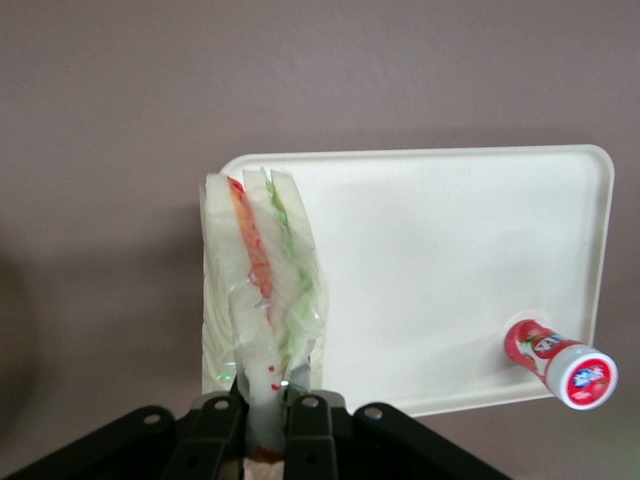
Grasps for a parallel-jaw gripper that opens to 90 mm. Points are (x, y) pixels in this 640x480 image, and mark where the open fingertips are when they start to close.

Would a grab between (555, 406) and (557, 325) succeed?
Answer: Yes

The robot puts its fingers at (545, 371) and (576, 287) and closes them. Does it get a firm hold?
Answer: No

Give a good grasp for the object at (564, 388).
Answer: [[538, 396], [587, 332]]

